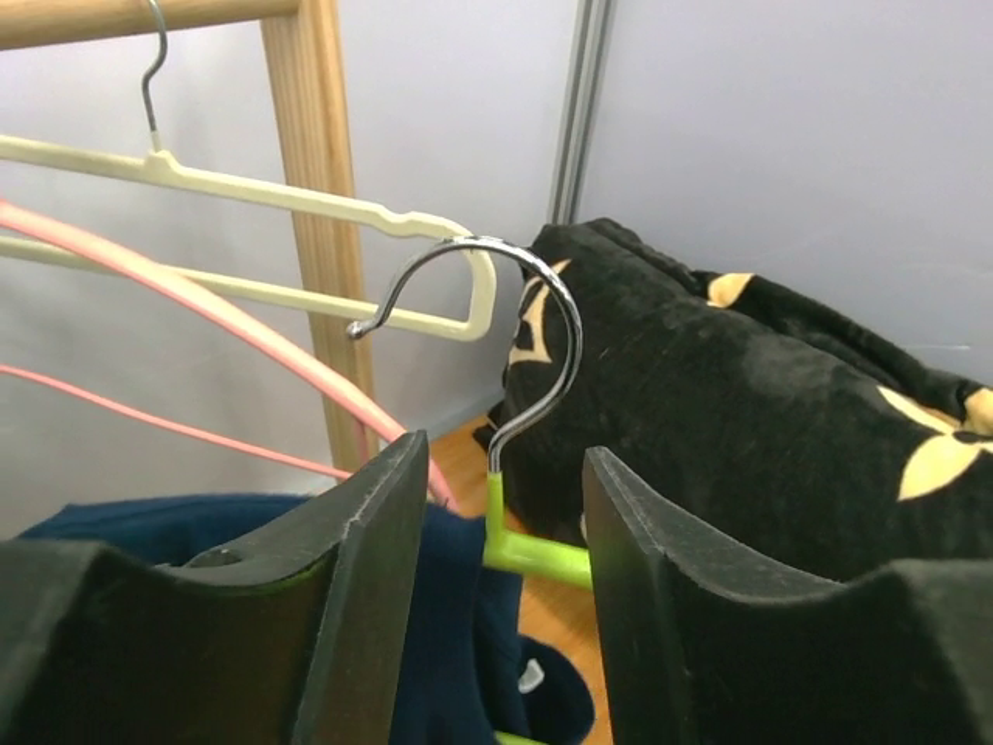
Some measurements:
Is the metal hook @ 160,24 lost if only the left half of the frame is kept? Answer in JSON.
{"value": "no"}
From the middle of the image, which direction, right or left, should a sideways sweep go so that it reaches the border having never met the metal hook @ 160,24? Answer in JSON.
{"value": "right"}
